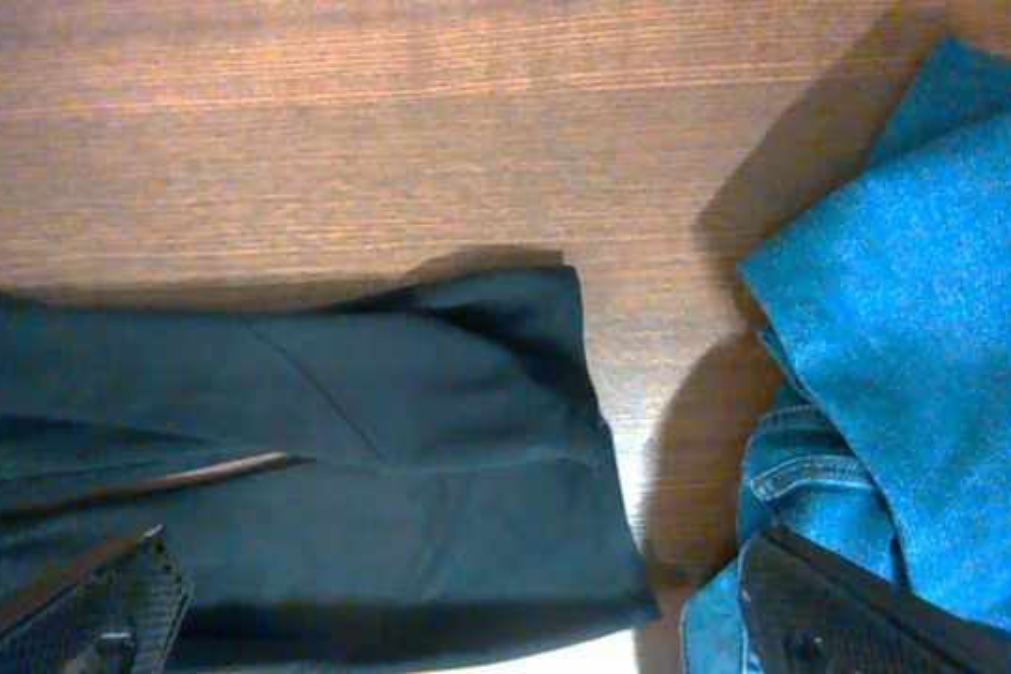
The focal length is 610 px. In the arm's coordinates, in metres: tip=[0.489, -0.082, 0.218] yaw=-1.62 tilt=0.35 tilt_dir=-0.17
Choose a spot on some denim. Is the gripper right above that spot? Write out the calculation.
Denim: at (905, 455)
Where the gripper would land: (444, 378)
Gap right in the picture ≈ 0.196 m
Gap up in the picture ≈ -0.028 m
Picture right, in the arm's axes = (cos(yaw), sin(yaw)) = (cos(-1.62), sin(-1.62)) = (-0.049, -0.999)
Picture up, in the arm's axes = (-sin(yaw), cos(yaw)) = (0.999, -0.049)
Move = gap right · picture right + gap up · picture up = 0.196 · (-0.049, -0.999) + (-0.028) · (0.999, -0.049) = (-0.038, -0.194) m
New position = tip + move = (0.489, -0.082) + (-0.038, -0.194) = (0.451, -0.276) m
Length of the move = √((-0.038)² + (-0.194)²) = 0.198 m
Lined up (within 0.02 m)? 0.198 ≥ 0.02, so no
